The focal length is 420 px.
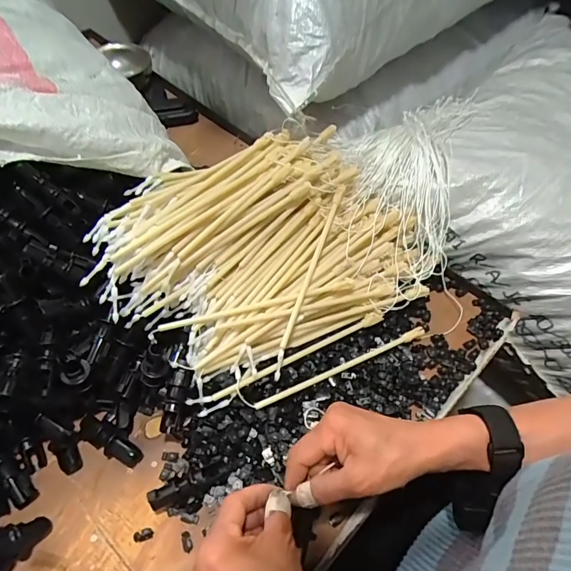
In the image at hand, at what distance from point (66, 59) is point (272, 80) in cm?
25.1

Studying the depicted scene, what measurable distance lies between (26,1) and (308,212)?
0.42m

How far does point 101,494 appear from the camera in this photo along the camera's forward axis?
0.38 m

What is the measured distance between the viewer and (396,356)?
0.45 m

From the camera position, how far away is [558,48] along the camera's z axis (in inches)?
28.29

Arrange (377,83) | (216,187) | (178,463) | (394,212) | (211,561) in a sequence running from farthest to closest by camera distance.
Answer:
1. (377,83)
2. (394,212)
3. (216,187)
4. (178,463)
5. (211,561)

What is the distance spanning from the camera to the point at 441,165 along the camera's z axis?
0.52 metres

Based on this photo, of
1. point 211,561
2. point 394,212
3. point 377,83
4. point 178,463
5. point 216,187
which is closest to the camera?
point 211,561

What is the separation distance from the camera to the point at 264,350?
41.9cm

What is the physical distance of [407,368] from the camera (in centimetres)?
44.5

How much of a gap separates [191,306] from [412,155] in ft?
1.10

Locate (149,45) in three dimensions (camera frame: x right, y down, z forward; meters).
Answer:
(-0.264, -0.467, 0.813)

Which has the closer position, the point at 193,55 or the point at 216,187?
the point at 216,187

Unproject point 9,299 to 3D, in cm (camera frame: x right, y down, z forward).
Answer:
(-24.3, 1.2, 36.8)

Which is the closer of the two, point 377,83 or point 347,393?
point 347,393

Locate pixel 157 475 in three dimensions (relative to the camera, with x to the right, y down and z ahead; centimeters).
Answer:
(-11.9, 17.5, 38.7)

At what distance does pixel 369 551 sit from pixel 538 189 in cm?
44.2

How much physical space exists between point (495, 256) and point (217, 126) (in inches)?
18.15

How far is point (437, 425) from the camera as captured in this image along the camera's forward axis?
323 mm

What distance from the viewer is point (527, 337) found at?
0.55 metres

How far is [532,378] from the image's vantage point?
589 millimetres

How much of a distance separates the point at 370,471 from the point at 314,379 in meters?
0.13

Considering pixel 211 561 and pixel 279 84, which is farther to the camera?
pixel 279 84
